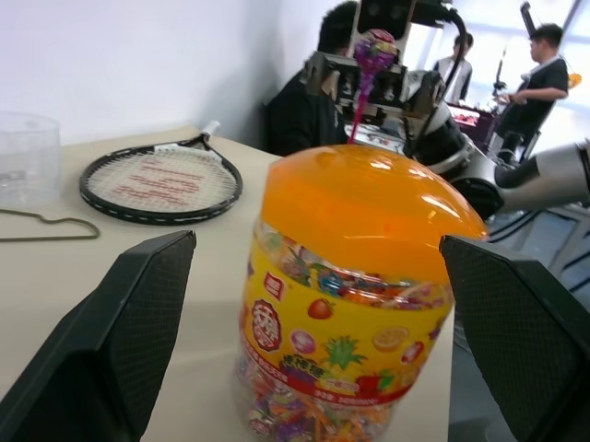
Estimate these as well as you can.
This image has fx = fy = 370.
1. What's the depth of the point at (395, 78) in this frame, in millimetres?
239 millimetres, roughly.
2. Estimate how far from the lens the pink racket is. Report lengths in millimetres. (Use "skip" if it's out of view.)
skip
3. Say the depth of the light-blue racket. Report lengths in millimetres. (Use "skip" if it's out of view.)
skip
4. How far is the racket from where the picture was taken, in millimetres? (Use "skip" if it's out of view.)
625 millimetres or so.
5. Is the point at (472, 194) farther from the camera than the jar near (355, 276), or is it the other way around? (Use "skip" if it's out of view.)
The point at (472, 194), by depth.
6. Compute the depth of the point at (574, 189) in camera coordinates. Report lengths in millimetres.
Around 363 millimetres.
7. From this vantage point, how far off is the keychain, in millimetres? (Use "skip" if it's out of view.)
skip
